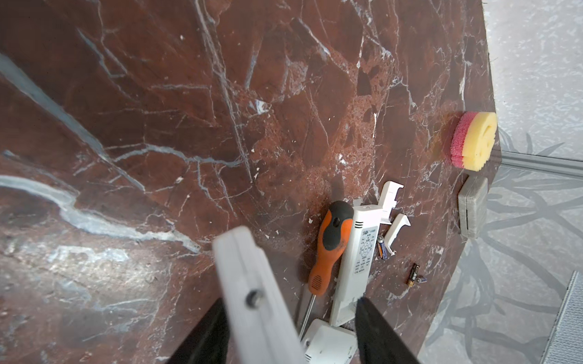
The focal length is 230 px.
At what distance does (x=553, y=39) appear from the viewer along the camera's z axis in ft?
1.31

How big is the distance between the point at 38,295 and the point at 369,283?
1.190ft

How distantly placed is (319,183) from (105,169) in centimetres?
17.5

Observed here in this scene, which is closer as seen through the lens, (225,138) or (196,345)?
(196,345)

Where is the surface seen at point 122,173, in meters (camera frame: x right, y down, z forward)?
(-0.102, -0.005, 0.140)

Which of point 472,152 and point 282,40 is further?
point 472,152

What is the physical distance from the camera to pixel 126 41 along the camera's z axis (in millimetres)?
126

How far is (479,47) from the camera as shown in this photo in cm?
40.0

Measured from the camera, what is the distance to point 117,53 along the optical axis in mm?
125

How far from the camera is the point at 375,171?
11.79 inches

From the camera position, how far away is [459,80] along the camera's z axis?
0.38m

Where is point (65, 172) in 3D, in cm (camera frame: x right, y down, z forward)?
(-12.2, -0.5, 12.5)

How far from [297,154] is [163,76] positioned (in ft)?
0.39

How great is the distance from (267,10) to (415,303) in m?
0.59

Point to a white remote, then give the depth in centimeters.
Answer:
[357,259], 29.2 centimeters

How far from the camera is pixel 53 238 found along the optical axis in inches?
5.06

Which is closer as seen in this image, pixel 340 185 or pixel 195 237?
pixel 195 237

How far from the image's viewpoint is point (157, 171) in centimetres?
15.1
